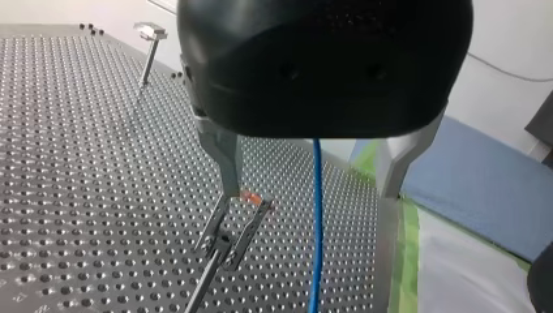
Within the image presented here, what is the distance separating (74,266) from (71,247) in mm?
25

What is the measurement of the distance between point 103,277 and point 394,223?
0.52 m

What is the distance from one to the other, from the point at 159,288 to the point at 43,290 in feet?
0.31

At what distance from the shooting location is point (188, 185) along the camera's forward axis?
536 mm

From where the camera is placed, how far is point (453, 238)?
0.80m

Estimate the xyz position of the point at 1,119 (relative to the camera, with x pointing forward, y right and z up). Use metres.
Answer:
(0.483, -0.340, 0.060)

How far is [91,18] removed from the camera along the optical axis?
1.43 metres

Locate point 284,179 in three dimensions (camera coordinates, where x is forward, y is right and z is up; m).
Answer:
(0.682, 0.007, -0.018)

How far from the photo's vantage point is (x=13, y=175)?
0.41m

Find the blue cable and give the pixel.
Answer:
(316,235)

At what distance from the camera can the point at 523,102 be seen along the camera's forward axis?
1.34 m

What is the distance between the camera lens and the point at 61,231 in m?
0.38

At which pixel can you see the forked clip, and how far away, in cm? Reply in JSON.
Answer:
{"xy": [226, 238], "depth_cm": 27.1}

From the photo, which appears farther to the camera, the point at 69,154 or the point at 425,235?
the point at 425,235

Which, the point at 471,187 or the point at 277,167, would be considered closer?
the point at 277,167

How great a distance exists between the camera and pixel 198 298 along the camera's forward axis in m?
0.29

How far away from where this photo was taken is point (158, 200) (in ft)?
1.57

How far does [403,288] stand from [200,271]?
290 mm

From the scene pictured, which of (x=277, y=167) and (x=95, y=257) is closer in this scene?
(x=95, y=257)
